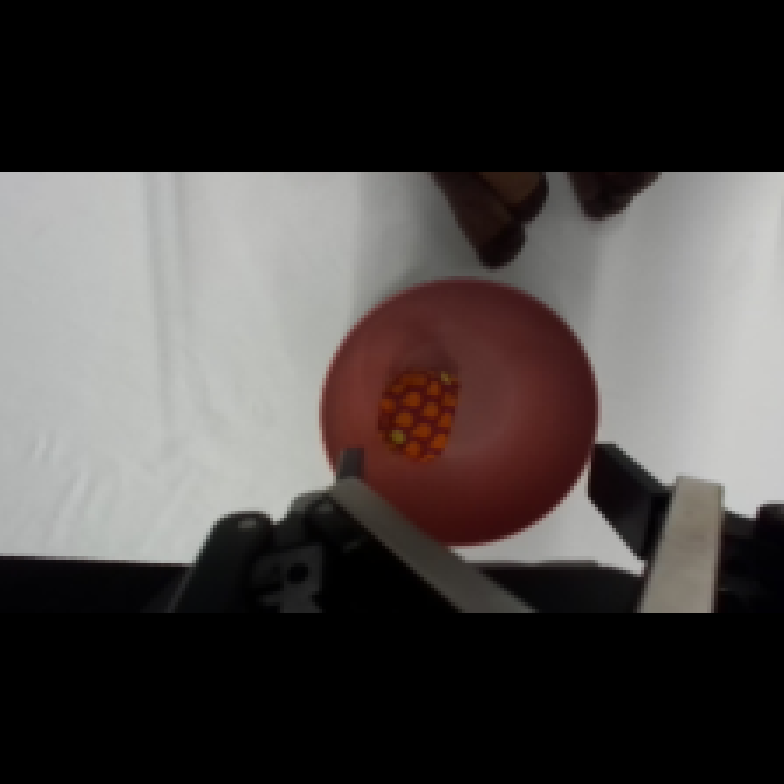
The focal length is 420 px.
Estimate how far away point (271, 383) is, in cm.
32.5
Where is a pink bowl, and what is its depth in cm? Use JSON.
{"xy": [526, 376], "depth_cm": 30.2}
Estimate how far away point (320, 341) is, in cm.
31.6
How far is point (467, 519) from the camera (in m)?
0.307
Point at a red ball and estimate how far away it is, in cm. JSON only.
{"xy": [418, 411], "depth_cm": 29.8}
